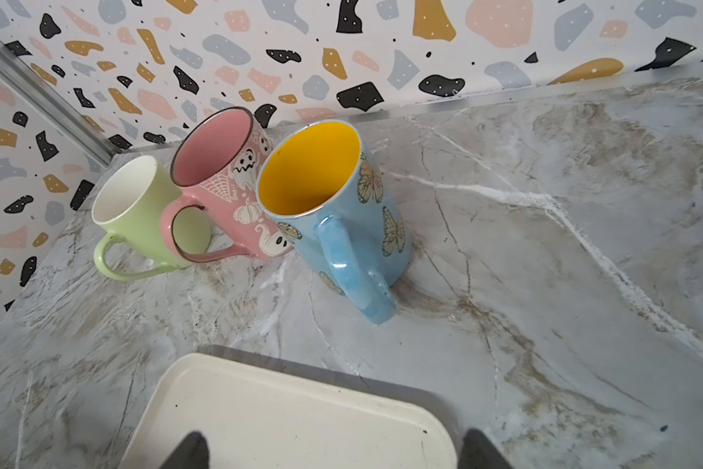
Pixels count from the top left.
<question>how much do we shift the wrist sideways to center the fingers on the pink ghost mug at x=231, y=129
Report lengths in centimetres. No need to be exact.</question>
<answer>The left/right displacement of the pink ghost mug at x=231, y=129 relative to the tool tip is 9 cm left.</answer>
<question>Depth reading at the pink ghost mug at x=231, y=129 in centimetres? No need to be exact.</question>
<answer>The pink ghost mug at x=231, y=129 lies at roughly 38 cm from the camera.</answer>
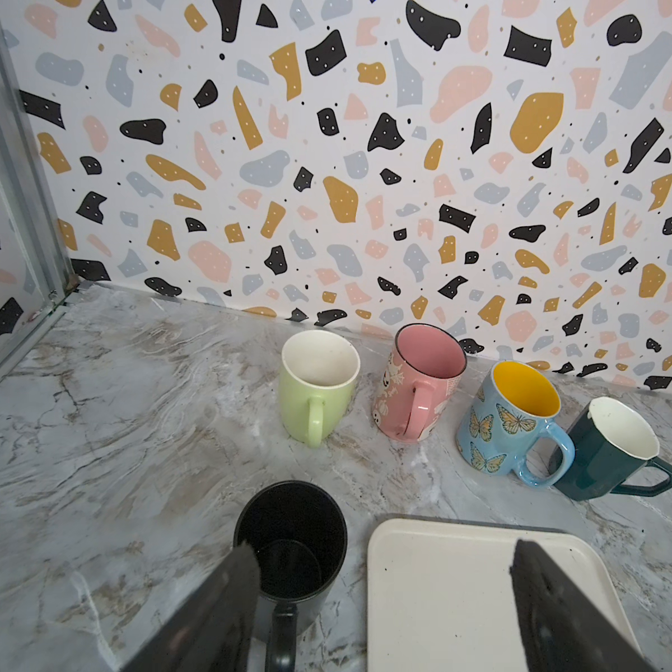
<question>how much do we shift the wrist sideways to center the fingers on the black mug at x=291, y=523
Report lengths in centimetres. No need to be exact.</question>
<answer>The left/right displacement of the black mug at x=291, y=523 relative to the tool tip is 8 cm left.</answer>
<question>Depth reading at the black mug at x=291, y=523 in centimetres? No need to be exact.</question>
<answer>The black mug at x=291, y=523 lies at roughly 33 cm from the camera.</answer>
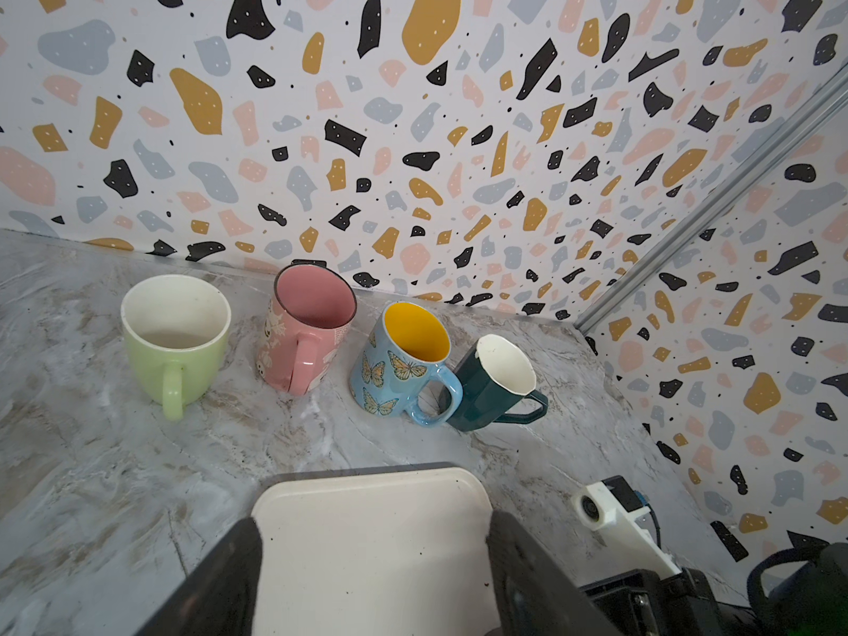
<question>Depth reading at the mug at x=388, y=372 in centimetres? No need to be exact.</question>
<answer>The mug at x=388, y=372 lies at roughly 39 cm from the camera.</answer>
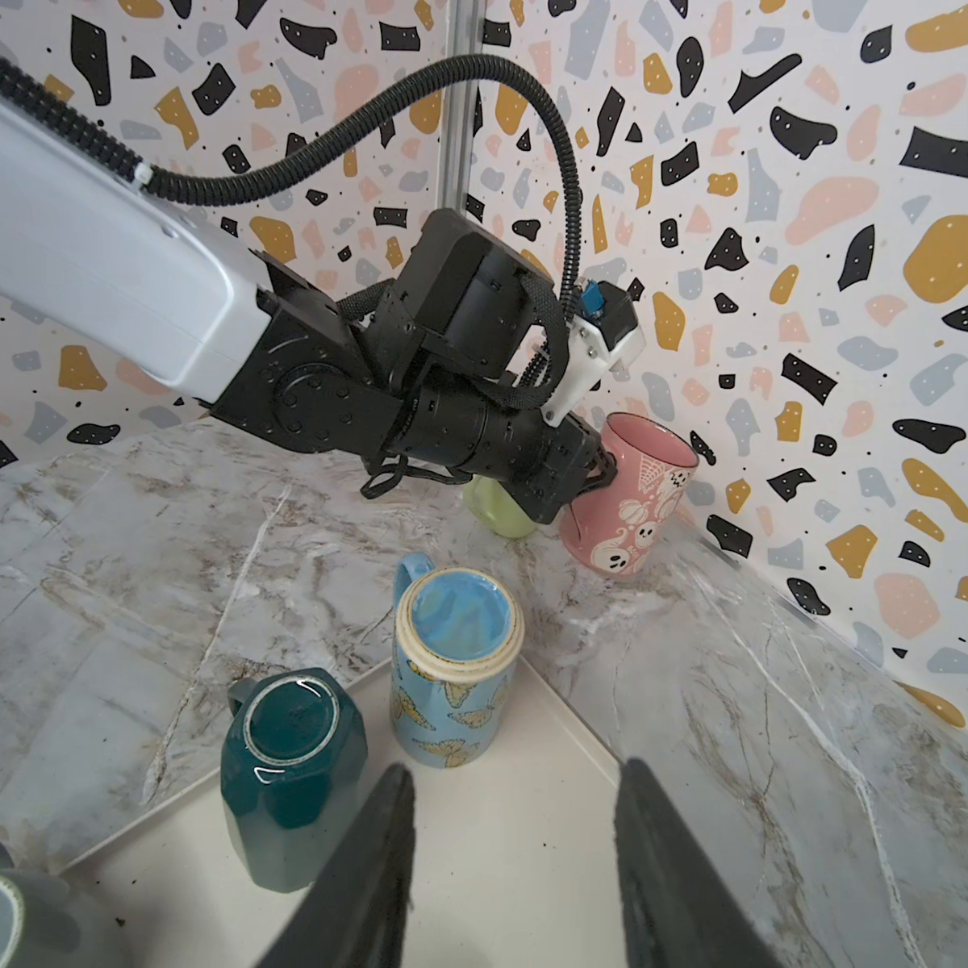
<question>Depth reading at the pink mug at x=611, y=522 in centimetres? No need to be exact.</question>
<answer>The pink mug at x=611, y=522 lies at roughly 46 cm from the camera.</answer>
